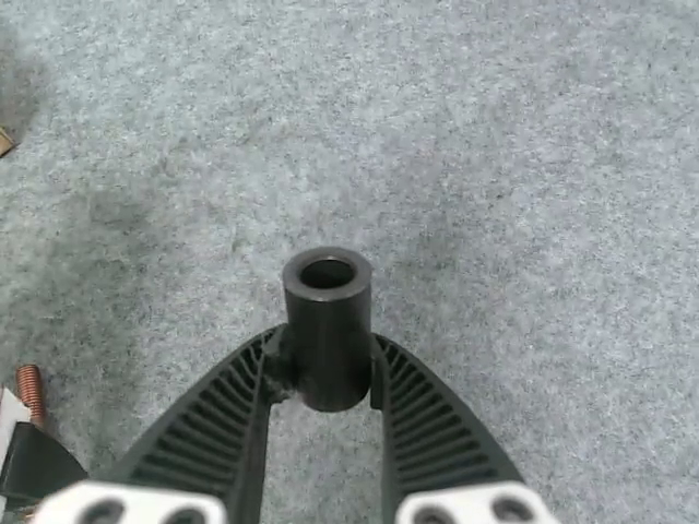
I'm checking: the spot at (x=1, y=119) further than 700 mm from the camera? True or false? false
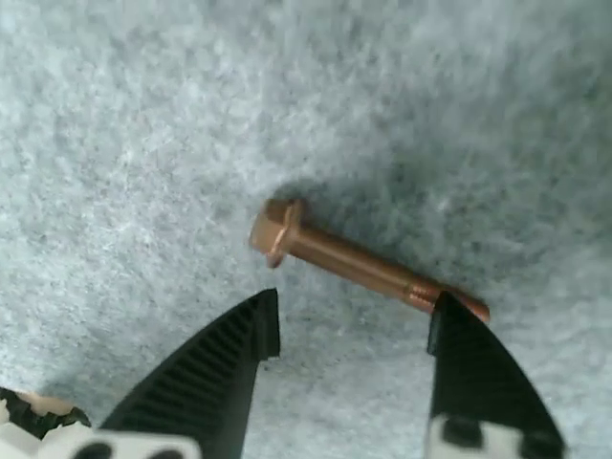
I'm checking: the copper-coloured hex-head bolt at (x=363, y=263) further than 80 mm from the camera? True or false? true
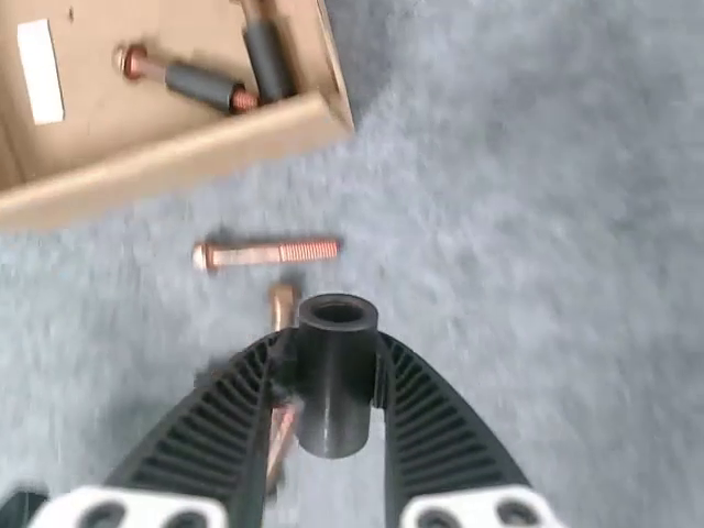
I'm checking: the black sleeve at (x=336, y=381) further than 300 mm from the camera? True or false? false
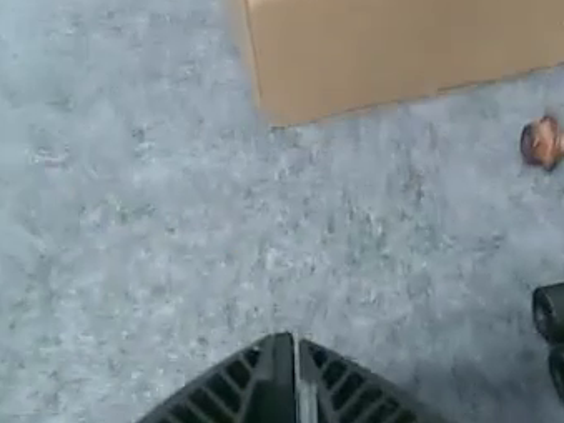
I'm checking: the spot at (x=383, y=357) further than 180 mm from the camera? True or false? true
